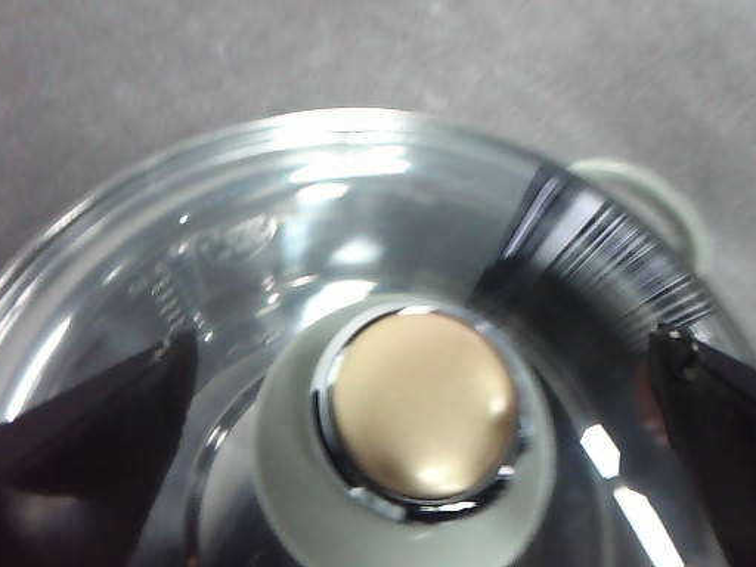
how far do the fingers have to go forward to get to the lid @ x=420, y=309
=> Roughly 2.4 cm
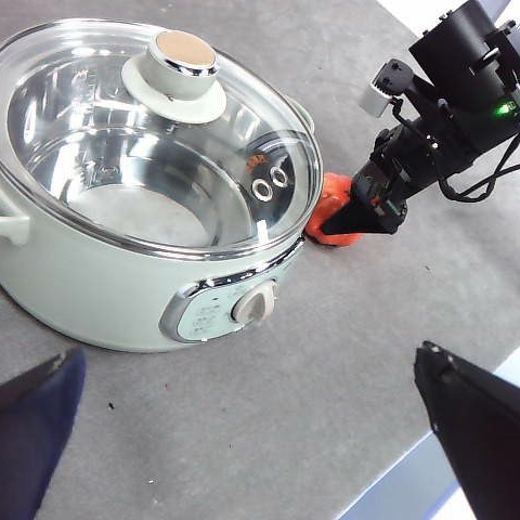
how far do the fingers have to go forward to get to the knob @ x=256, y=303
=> Roughly 19.8 cm
